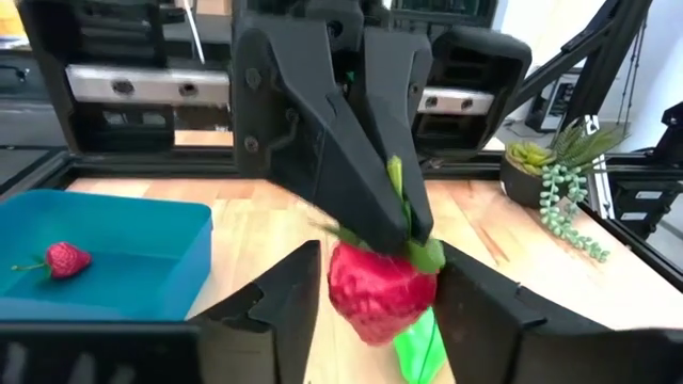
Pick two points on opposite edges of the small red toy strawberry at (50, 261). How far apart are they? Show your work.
True span ≈ 2.8 cm
Edges: (45, 252), (60, 279)
Span in the image = √((60 − 45)² + (279 − 252)²) = 31 px
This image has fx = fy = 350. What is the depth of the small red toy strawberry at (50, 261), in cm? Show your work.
Depth = focal length × true span ÷ span in the image = 350 × 2.8 ÷ 31 = 31.6 cm
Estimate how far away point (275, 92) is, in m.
0.114
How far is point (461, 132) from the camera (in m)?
0.182
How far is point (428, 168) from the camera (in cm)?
52.9
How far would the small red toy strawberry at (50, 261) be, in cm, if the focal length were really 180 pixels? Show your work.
Depth = focal length × true span ÷ span in the image = 180 × 2.8 ÷ 31 = 16.3 cm
